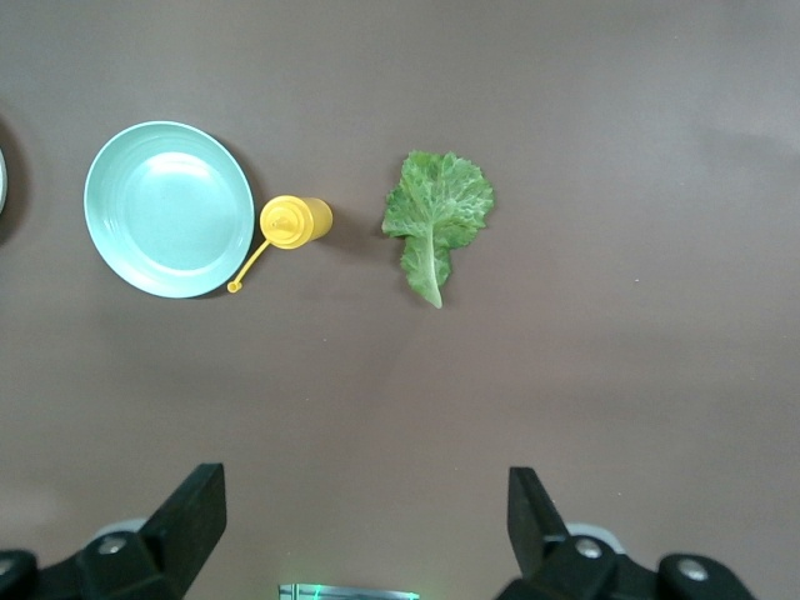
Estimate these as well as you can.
**Would the mint-green plate located at (168,199) turn out too wide for fingers spreading to 30cm? (yes/no)**
no

**Taking the green lettuce leaf located at (440,203) as the fixed target, in which direction, right or left, must the mint-green plate located at (168,199) travel within the frame?**
right

